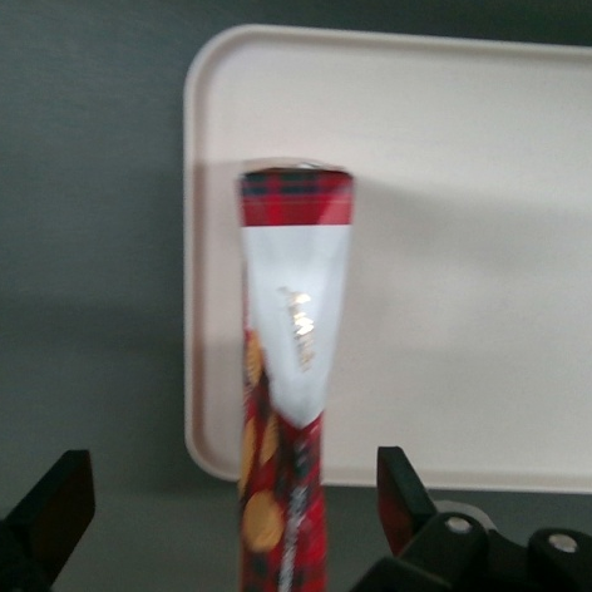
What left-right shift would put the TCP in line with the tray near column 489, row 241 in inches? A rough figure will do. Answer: right: 6
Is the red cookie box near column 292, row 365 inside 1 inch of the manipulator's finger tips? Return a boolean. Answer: False
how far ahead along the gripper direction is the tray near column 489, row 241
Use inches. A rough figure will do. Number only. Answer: 5
